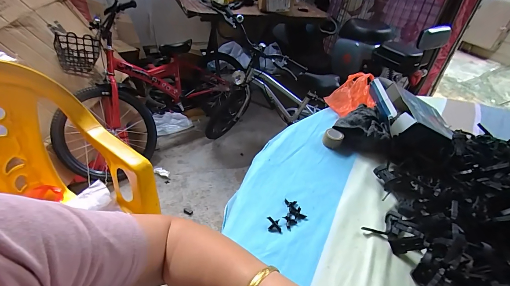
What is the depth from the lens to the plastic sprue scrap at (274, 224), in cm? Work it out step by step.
Opposite edges: (270, 216), (270, 231)
Actual size across the line of sight ≈ 2.2 cm
Size in pixels = 231 - 216 = 15 px
Focal length ≈ 270 px
Distance from the camera = focal length · actual size / size in pixels = 270 · 2.2 / 15 = 39.6 cm
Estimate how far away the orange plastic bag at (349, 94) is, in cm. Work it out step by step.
Opposite edges: (323, 99), (369, 85)
Actual size across the line of sight ≈ 11.7 cm
Size in pixels = √((369 - 323)² + (99 - 85)²) = 48 px
Distance from the camera = focal length · actual size / size in pixels = 270 · 11.7 / 48 = 65.8 cm
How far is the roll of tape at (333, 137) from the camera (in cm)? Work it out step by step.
Opposite edges: (336, 130), (327, 148)
Actual size across the line of sight ≈ 4.0 cm
Size in pixels = √((336 - 327)² + (148 - 130)²) = 20 px
Distance from the camera = focal length · actual size / size in pixels = 270 · 4.0 / 20 = 54.0 cm
